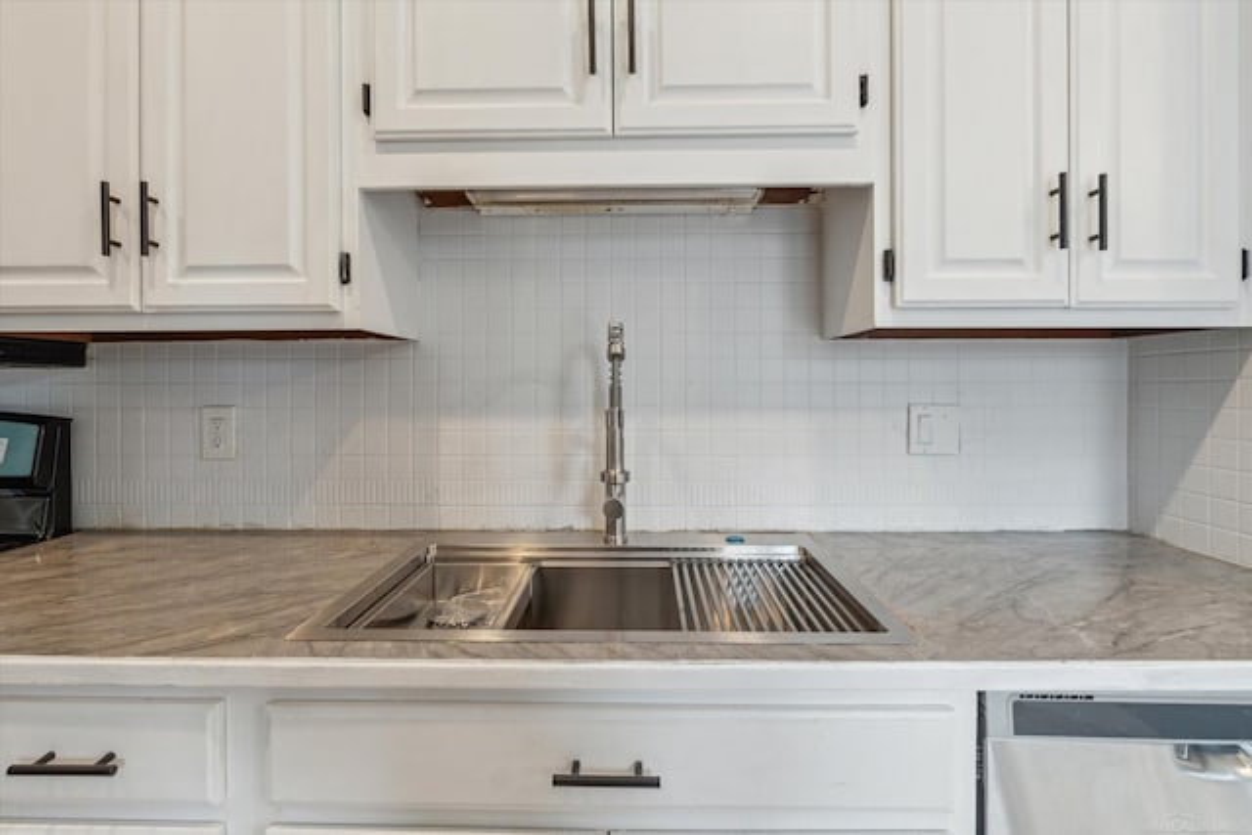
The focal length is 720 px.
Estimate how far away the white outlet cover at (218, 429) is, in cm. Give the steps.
Edge pixels: (218, 405), (218, 460)
True size ≈ 11.8 cm
Apparent size = 460 - 405 = 55 px
Distance = focal length · true size / apparent size = 720 · 11.8 / 55 = 154.5 cm
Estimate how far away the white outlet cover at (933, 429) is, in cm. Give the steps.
Edge pixels: (906, 429), (961, 429)
True size ≈ 11.6 cm
Apparent size = 961 - 906 = 55 px
Distance = focal length · true size / apparent size = 720 · 11.6 / 55 = 151.9 cm
